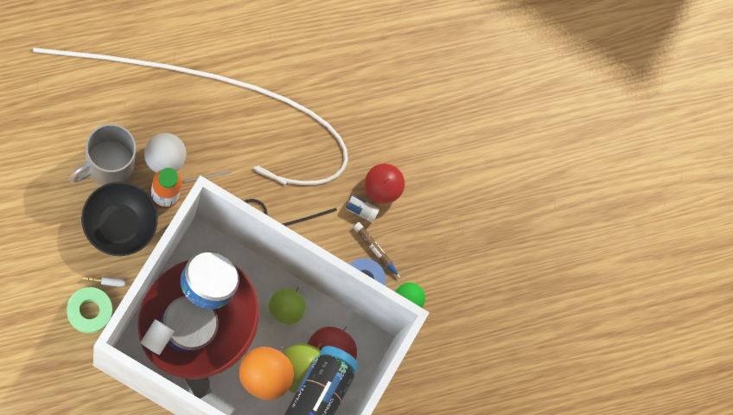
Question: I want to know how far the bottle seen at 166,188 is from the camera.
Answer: 9.7 feet

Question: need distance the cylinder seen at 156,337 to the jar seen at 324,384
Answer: 0.9 feet

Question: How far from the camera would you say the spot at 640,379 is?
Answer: 10.2 feet

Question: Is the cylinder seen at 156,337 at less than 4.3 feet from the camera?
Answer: Nope

